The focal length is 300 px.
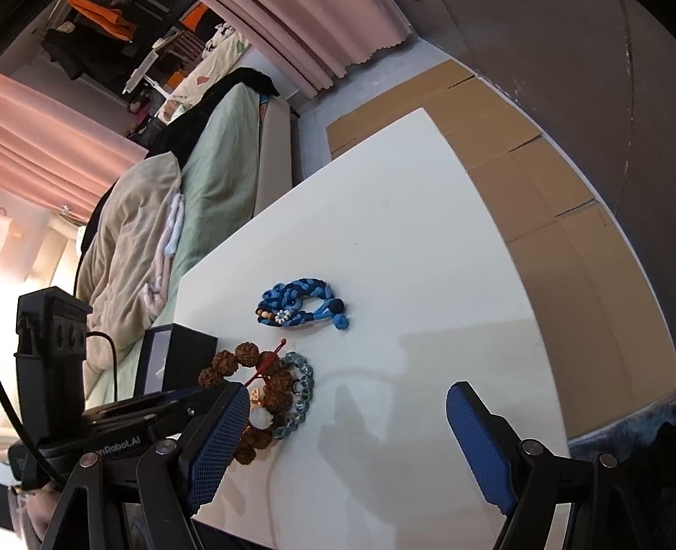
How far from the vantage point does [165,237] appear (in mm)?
581

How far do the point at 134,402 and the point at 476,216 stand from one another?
285mm

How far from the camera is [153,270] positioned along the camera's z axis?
20.80 inches

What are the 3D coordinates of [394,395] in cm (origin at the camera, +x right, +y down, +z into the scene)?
(3.5, 7.3, 17.0)

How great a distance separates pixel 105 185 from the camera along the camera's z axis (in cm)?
164.4

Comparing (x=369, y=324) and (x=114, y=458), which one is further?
(x=369, y=324)

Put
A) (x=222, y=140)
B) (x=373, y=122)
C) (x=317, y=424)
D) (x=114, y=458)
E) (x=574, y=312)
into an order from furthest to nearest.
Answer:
(x=373, y=122) > (x=222, y=140) > (x=574, y=312) > (x=317, y=424) > (x=114, y=458)

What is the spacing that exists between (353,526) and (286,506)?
0.064m

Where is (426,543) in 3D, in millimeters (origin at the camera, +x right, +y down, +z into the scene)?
(50, 150, 111)

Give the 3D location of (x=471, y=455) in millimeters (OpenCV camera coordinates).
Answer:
(45, 60, 80)

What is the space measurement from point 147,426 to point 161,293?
449 millimetres

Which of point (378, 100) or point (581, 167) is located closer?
point (581, 167)

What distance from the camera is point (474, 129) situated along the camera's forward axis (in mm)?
782

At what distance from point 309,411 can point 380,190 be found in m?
0.189

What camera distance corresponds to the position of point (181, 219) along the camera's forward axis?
613 millimetres

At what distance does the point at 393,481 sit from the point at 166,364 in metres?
0.242

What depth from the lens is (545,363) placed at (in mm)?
120

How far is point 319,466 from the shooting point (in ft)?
0.584

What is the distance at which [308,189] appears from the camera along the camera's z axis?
32.1 cm

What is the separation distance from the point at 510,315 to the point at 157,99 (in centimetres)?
257.4

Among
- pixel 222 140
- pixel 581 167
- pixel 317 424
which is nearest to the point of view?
pixel 317 424

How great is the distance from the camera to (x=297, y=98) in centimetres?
150.4

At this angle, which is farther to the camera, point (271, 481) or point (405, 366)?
point (271, 481)
